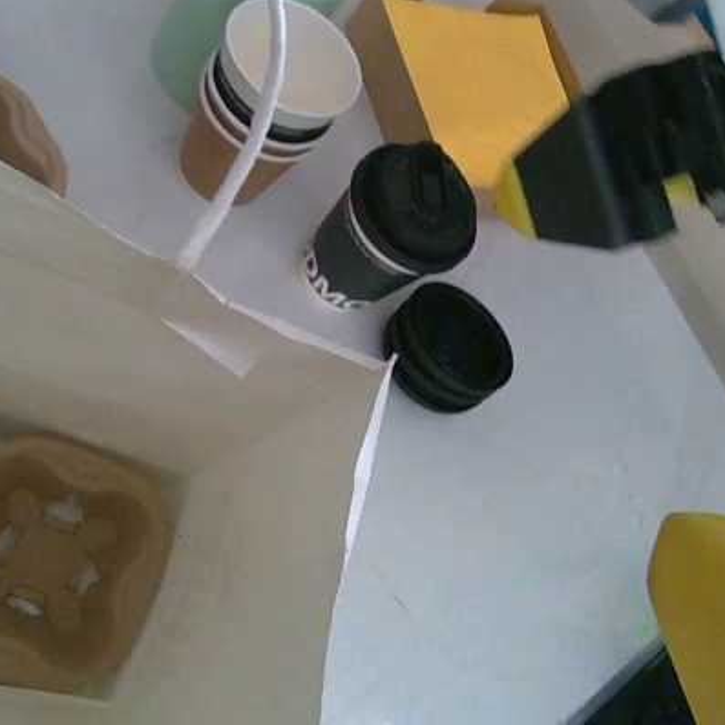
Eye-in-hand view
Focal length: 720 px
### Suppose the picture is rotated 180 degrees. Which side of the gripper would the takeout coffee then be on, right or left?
left

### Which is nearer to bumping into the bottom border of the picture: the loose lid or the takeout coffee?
the loose lid

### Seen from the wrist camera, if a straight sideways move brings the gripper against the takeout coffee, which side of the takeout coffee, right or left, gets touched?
left

